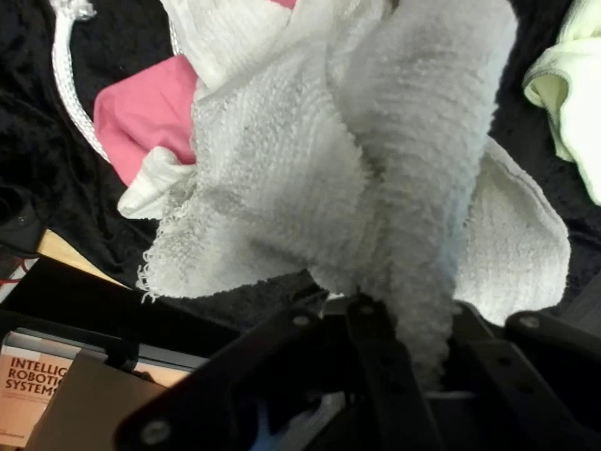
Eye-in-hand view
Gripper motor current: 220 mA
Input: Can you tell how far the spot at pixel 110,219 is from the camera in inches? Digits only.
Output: 16.6
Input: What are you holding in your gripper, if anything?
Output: A whitish, ribbed cloth.
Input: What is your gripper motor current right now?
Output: 220 mA
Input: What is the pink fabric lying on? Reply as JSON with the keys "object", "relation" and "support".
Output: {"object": "pink fabric", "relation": "on", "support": "black cloth"}
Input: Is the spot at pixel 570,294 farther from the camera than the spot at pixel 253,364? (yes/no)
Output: Yes
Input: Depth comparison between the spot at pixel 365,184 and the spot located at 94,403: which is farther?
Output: spot located at 94,403
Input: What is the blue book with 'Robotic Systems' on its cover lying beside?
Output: The book is orange-pink, not blue; it's by a dark box-like object.
